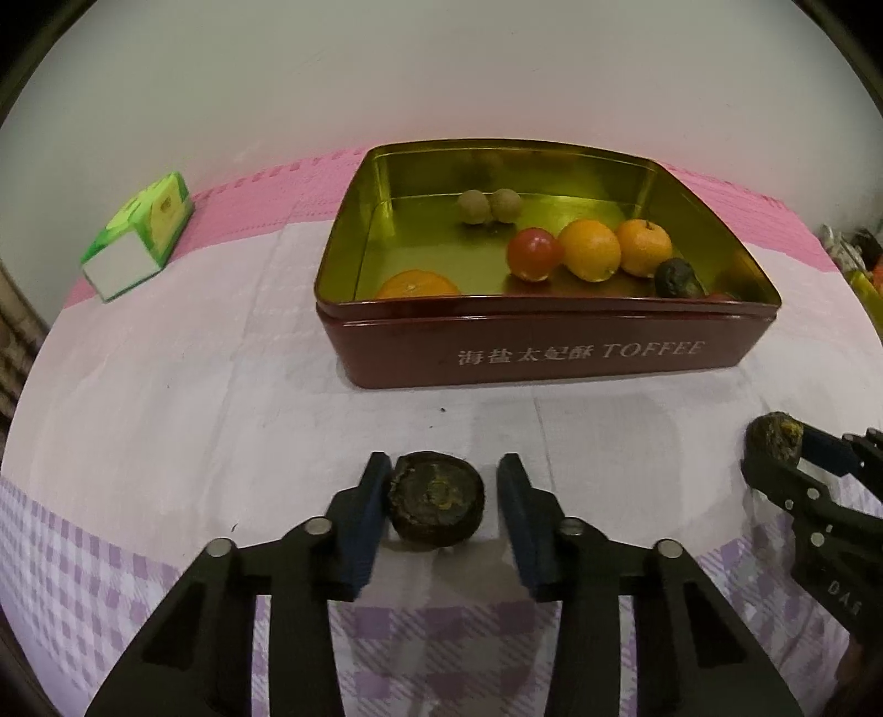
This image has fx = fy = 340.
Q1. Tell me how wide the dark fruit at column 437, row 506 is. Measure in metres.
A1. around 0.030m

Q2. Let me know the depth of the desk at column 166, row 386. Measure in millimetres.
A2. around 152mm

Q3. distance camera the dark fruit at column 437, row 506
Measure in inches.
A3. around 3.9in

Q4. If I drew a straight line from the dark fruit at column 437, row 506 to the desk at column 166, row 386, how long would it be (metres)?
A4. around 0.175m

